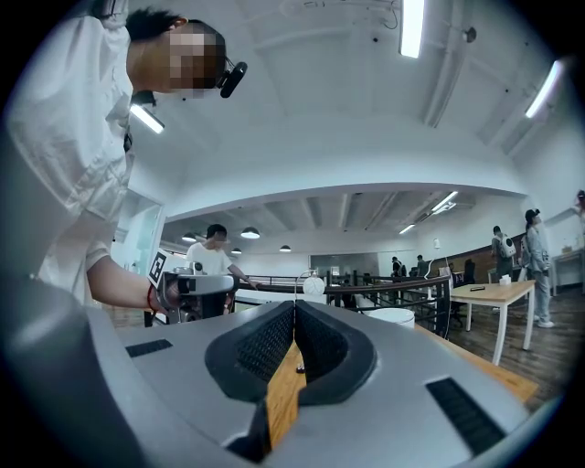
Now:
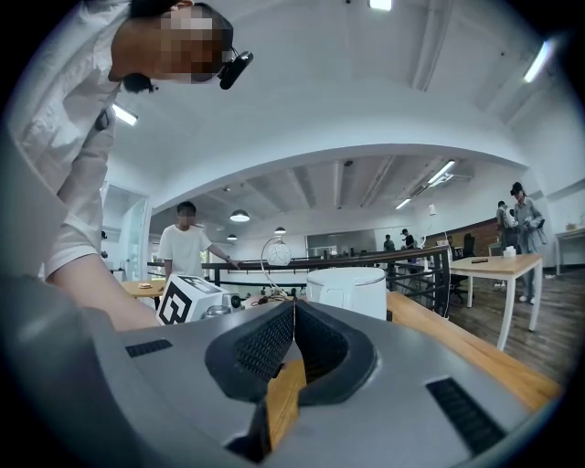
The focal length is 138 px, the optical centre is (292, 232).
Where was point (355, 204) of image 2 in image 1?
[359, 227]
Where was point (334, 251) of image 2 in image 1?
[336, 272]
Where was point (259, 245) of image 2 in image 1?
[263, 261]
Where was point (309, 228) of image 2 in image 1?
[313, 247]
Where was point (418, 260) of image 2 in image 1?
[421, 288]
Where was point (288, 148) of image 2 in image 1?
[310, 179]
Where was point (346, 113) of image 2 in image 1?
[364, 149]
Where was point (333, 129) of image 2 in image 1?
[352, 164]
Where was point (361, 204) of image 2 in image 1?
[366, 227]
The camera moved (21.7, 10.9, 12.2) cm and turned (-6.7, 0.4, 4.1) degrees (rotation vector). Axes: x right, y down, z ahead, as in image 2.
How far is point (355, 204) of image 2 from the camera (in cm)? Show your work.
Match in image 1: (359, 227)
Lens distortion: small
Corrected for the turn = (359, 227) rotated by (6.7, -0.4, -4.1) degrees = (358, 206)
Disparity in x = 358 - 355 = 3 px, too small to triangulate
Estimated depth ≈ 615.9 cm
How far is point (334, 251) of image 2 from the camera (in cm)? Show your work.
Match in image 1: (336, 272)
Lens distortion: small
Corrected for the turn = (336, 272) rotated by (6.7, -0.4, -4.1) degrees = (336, 252)
Disparity in x = 336 - 334 = 2 px, too small to triangulate
Estimated depth ≈ 613.0 cm
